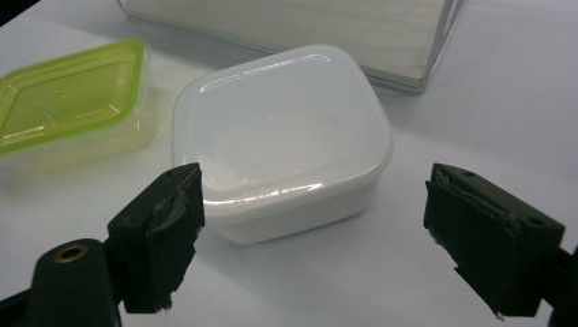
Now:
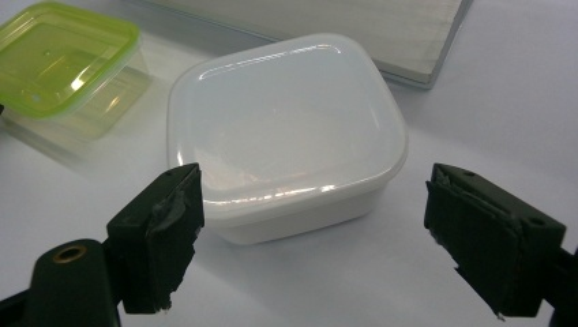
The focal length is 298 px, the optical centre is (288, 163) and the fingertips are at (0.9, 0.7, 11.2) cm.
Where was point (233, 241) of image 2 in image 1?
[235, 240]
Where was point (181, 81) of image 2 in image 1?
[185, 93]
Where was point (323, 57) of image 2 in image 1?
[315, 66]
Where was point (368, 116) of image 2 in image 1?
[356, 118]
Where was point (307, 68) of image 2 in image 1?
[300, 77]
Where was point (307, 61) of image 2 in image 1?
[300, 71]
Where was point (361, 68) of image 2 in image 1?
[350, 75]
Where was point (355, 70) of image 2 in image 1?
[343, 77]
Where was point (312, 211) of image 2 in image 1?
[308, 209]
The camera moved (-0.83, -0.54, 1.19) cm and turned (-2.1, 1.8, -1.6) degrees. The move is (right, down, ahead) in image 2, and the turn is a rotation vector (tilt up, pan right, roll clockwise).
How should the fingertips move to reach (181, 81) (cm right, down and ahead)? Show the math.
Same point in image 1: (185, 93)
Lens distortion: small
Without the rotation = (185, 93) rotated by (2.1, -1.8, 1.6) degrees = (176, 77)
Parallax in x = 176 - 181 = -5 px, too small to triangulate
Depth by eye: about 18.7 cm
Right of the camera = (x - centre x) * depth / focal length = (181 - 288) * 18.7 / 298 = -6.7 cm
Down from the camera = (y - centre y) * depth / focal length = (81 - 163) * 18.7 / 298 = -5.1 cm
From the fingertips = (right, down, depth) - fingertips = (-6.7, -5.1, 18.7) - (0.9, 0.7, 11.2) = (-7.6, -5.8, 7.5) cm
Between the fingers? no
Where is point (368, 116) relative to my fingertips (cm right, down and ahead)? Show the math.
Same point in image 1: (356, 118)
Lens distortion: small
Without the rotation = (356, 118) rotated by (2.1, -1.8, 1.6) degrees = (348, 109)
Parallax in x = 348 - 368 = -20 px
Pixels from centre = 348 - 288 = 60 px
Depth = (focal length * move right - pixels from centre * move ahead) / parallax = (298 * (-0.83) - 60 * 1.19) / (-20) = (-247.34 - 71.4) / (-20) = -318.74 / (-20) = 15.9 cm
Right of the camera = (x - centre x) * depth / focal length = (368 - 288) * 15.9 / 298 = 4.3 cm
Down from the camera = (y - centre y) * depth / focal length = (116 - 163) * 15.9 / 298 = -2.5 cm
From the fingertips = (right, down, depth) - fingertips = (4.3, -2.5, 15.9) - (0.9, 0.7, 11.2) = (3.4, -3.2, 4.7) cm
Between the fingers? no
